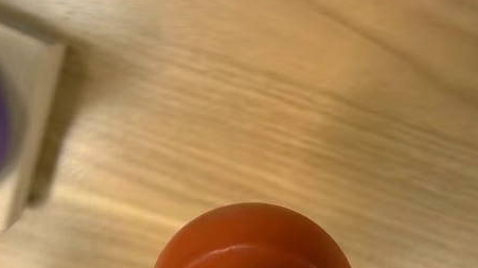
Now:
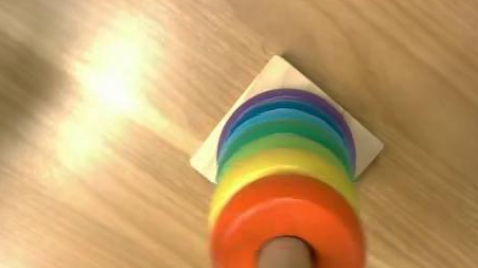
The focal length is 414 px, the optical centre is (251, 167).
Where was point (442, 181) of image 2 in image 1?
[194, 75]
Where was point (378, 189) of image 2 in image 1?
[109, 114]
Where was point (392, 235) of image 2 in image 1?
[161, 175]
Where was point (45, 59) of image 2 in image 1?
out of view
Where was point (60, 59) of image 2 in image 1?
out of view
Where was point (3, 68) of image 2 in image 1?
out of view
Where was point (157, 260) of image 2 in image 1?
out of view
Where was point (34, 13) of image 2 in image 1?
out of view
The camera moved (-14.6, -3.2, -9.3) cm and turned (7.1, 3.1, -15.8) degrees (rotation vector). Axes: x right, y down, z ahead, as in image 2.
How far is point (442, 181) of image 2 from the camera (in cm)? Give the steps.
Same point in image 1: (194, 75)
Lens distortion: small
With the camera's turn undone = (194, 75) rotated by (-7.1, -3.1, 15.8) degrees = (193, 112)
Disparity in x = 193 - 442 = -249 px
Pixels from centre = 193 - 251 = -58 px
Depth = (focal length · move right - pixels from centre · move ahead) / disparity = (414 · (-14.6) - (-58) · (-9.3)) / (-249) = (-6044.4 - 539.4) / (-249) = -6583.8 / (-249) = 26.4 cm
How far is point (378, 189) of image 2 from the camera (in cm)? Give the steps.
Same point in image 1: (109, 114)
Lens distortion: small
With the camera's turn undone = (109, 114) rotated by (-7.1, -3.1, 15.8) degrees = (99, 125)
Disparity in x = 99 - 378 = -279 px
Pixels from centre = 99 - 251 = -152 px
Depth = (focal length · move right - pixels from centre · move ahead) / disparity = (414 · (-14.6) - (-152) · (-9.3)) / (-279) = (-6044.4 - 1413.6) / (-279) = -7458 / (-279) = 26.7 cm
